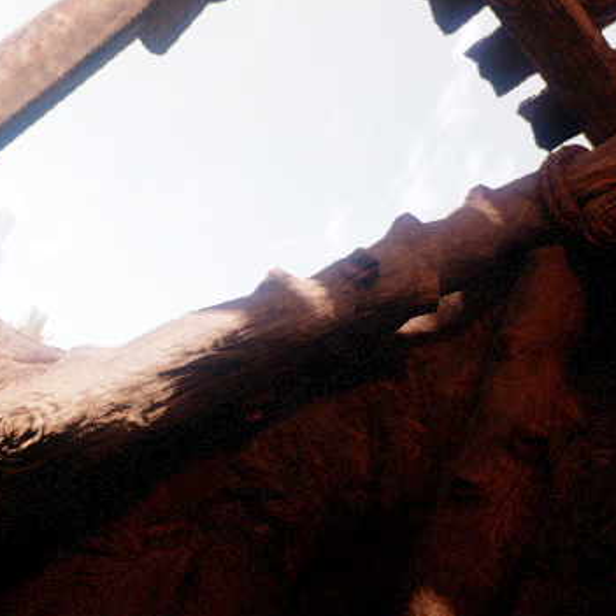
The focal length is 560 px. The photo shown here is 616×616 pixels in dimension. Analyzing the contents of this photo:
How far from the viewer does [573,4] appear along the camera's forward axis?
315 centimetres

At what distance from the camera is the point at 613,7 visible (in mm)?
3162

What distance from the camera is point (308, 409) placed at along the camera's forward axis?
2.38 meters

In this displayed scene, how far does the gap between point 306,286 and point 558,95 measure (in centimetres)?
209

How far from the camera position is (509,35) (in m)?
3.41

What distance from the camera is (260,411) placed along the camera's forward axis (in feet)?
6.75

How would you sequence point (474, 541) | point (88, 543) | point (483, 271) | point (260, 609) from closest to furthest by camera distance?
point (88, 543) < point (260, 609) < point (474, 541) < point (483, 271)

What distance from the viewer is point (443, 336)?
339 cm

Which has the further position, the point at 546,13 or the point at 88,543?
the point at 546,13

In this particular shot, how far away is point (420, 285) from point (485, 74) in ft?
5.65

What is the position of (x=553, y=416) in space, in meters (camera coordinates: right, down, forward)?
(1.05, 0.49, 2.68)

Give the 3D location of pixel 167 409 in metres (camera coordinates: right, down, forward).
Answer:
(-0.44, 0.32, 1.69)

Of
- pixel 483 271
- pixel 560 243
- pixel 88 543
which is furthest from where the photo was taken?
pixel 560 243

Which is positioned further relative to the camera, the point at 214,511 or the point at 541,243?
the point at 541,243

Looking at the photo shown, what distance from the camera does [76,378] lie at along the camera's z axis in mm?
1532

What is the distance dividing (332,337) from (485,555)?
98 centimetres

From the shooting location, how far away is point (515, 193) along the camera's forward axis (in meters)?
3.50

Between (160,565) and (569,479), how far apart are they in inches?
96.9

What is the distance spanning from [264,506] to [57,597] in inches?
30.6

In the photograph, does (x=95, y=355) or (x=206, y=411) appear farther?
(x=206, y=411)

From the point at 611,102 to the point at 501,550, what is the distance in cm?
243

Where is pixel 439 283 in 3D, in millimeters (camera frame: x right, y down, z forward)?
(602, -108, 2844)

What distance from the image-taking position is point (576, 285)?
3293 millimetres
